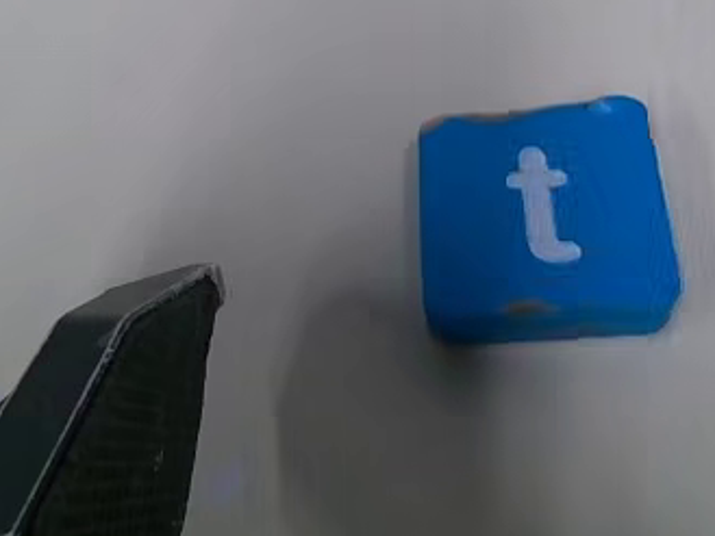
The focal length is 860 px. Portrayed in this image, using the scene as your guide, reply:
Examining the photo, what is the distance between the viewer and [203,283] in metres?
0.094

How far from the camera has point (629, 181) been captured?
107mm

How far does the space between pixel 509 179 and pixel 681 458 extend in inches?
1.56

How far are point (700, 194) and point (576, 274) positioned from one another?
27mm

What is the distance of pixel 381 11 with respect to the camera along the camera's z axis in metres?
0.140

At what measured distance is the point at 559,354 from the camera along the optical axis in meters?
0.108

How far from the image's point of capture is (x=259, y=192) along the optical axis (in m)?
0.125

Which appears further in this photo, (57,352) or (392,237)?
(392,237)

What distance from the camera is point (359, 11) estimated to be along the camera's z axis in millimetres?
140

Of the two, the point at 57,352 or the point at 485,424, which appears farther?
the point at 485,424

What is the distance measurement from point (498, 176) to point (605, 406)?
0.032 metres

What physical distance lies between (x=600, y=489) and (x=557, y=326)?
20 mm

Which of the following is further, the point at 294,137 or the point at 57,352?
the point at 294,137

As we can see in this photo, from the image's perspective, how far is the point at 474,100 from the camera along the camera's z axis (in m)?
0.128

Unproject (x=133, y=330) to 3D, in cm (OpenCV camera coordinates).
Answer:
(-2.0, 0.6, 7.6)

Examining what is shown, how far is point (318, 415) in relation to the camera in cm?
10.7

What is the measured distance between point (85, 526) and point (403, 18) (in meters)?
0.099

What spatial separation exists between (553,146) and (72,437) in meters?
0.072

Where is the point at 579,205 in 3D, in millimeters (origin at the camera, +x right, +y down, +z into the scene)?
(28, -8, 106)

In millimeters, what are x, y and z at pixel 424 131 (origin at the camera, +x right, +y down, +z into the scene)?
(9, -19, 117)

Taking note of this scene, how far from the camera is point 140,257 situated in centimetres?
12.2
